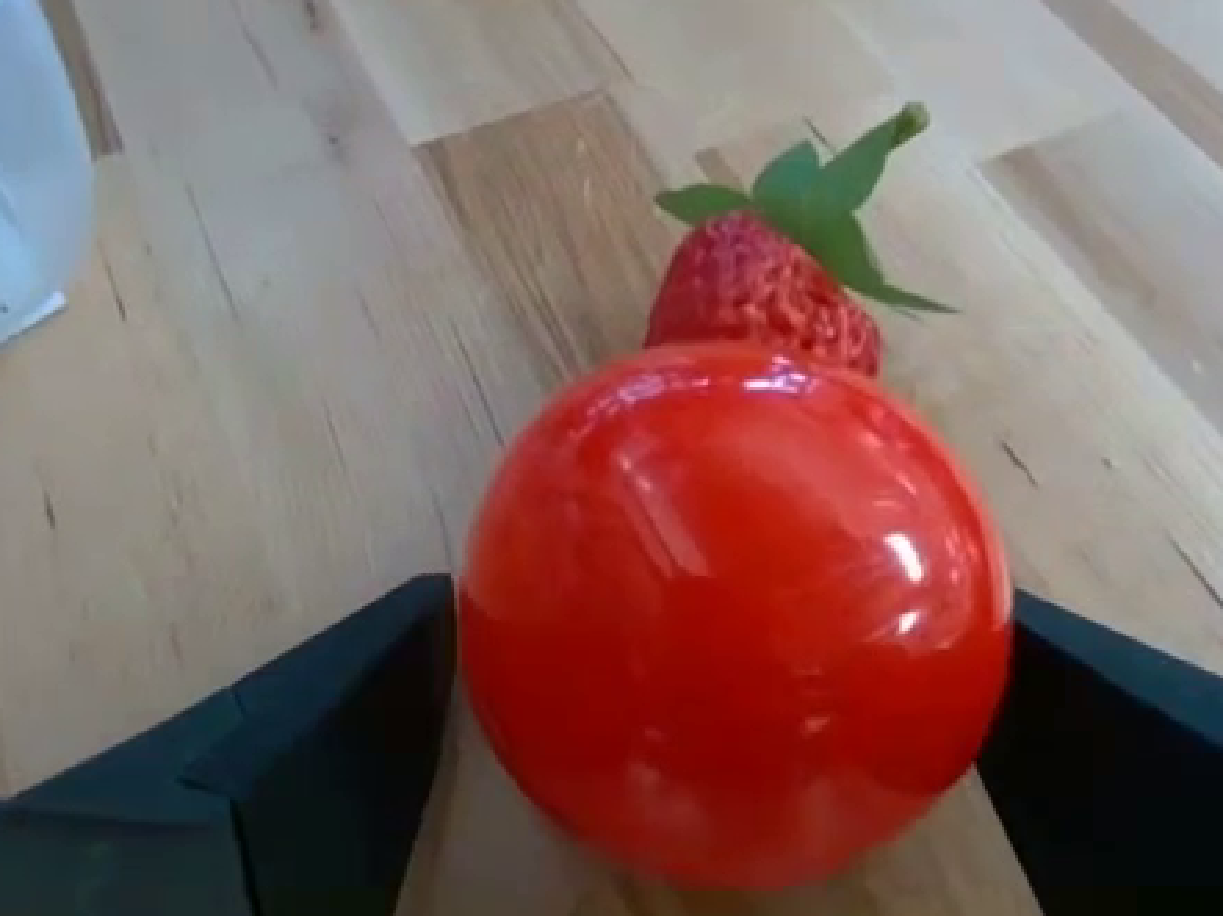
(1) Not the pixel distance, the real one: how far is the strawberry seen at [770, 272] from the glossy red tomato seen at [729, 607] (cm)? No need to be exact. Say it as you would aloud.
Solution: five centimetres
(2) Identify whichever of the strawberry and the glossy red tomato lies farther from the camera.
Solution: the strawberry
(3) Could you tell me the width of the glossy red tomato (cm)? No need to be exact. Say it as you would aloud.
Solution: five centimetres
